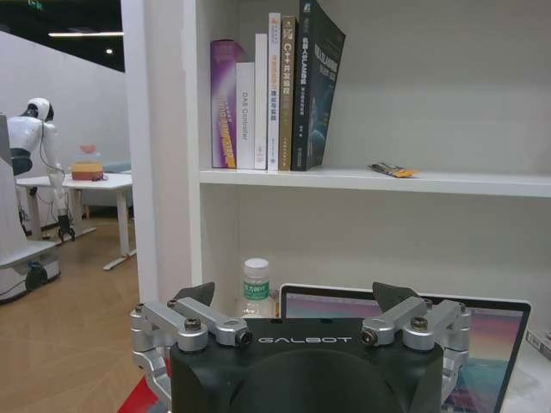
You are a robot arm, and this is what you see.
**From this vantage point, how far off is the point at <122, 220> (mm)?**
That's 3082 millimeters.

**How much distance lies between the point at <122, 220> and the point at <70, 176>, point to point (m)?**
It comes to 0.768 meters.

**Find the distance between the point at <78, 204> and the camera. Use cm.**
378.6 centimeters, roughly.

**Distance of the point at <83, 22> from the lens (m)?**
4.246 meters from the camera.

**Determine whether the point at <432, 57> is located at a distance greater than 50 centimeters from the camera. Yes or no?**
Yes

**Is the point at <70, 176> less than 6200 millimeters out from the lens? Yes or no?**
Yes

